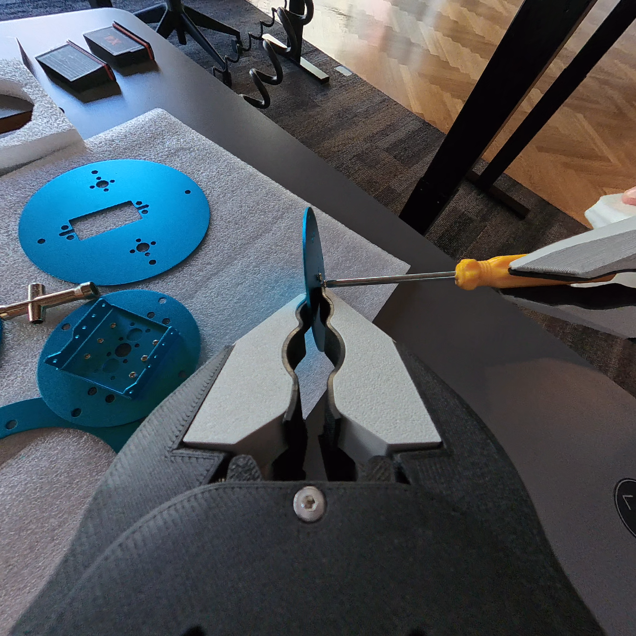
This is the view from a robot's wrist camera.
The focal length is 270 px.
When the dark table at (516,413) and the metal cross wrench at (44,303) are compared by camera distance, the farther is the dark table.
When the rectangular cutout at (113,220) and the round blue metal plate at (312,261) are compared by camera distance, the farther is the rectangular cutout.
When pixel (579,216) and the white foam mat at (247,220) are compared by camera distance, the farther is pixel (579,216).
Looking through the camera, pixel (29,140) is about 19.8 cm away.
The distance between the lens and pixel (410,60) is 203.2 cm.
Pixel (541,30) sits 36.2 cm from the camera.
